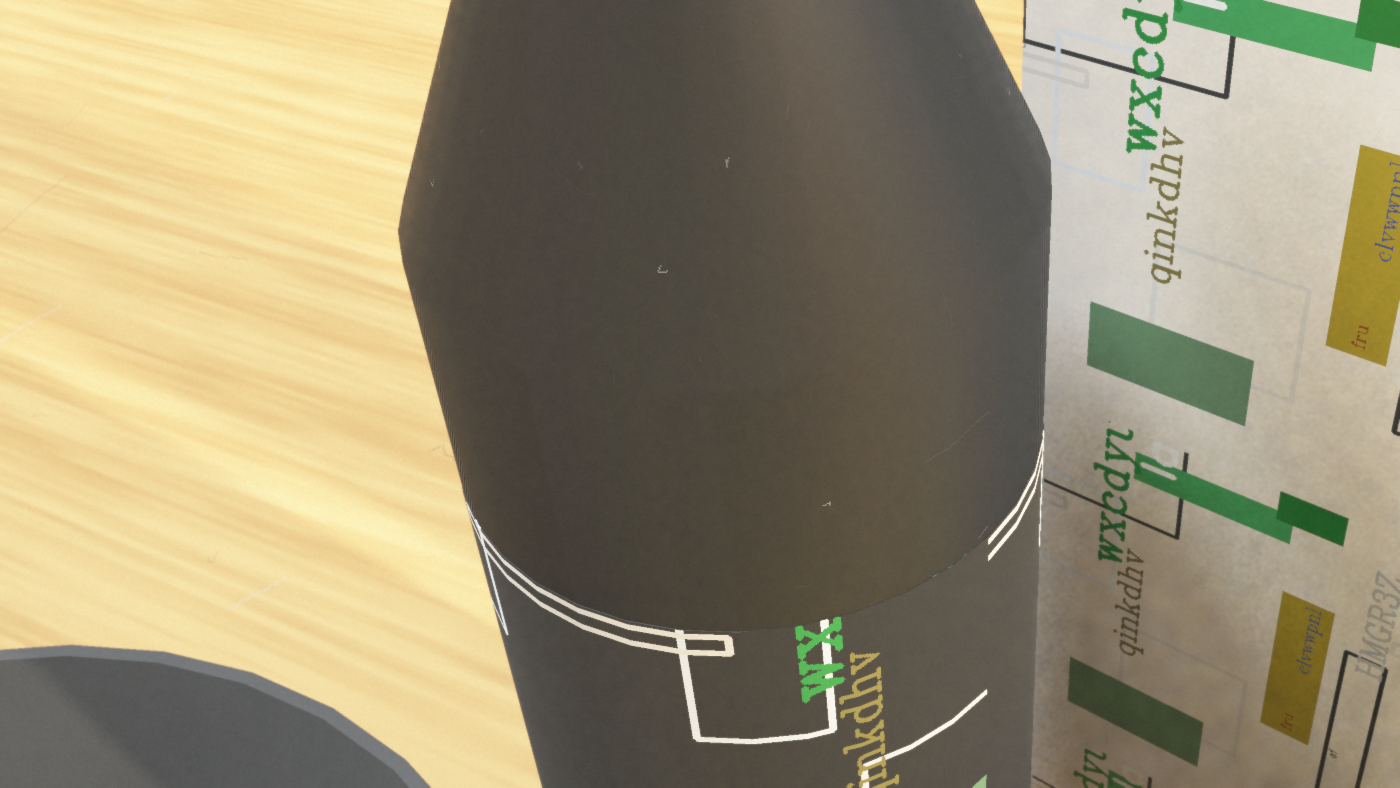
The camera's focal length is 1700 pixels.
(1) At what distance from the camera does point (9, 637) appear? Use a full sentence.
Solution: The distance from the camera to point (9, 637) is 0.415 m.
(2) So is point (157, 216) further from the camera than 0.26 m, would you say? Write 1 for yes and 0 for no.
Solution: 1
(3) does the camera sit more than 1 m from point (11, 456)
Write 1 for yes and 0 for no.
Solution: 0
